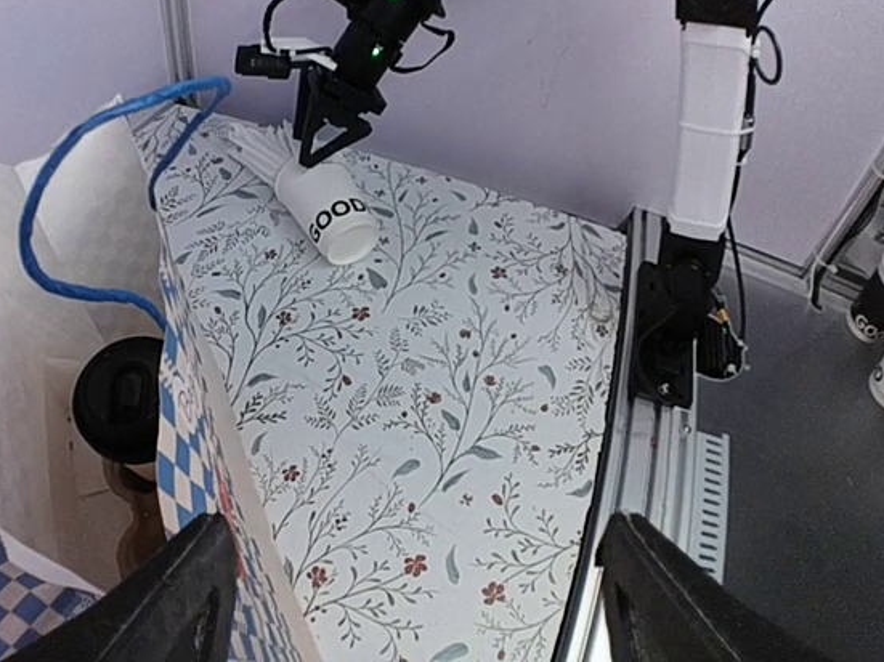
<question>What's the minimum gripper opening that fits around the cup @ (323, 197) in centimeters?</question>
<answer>7.0 centimeters.</answer>
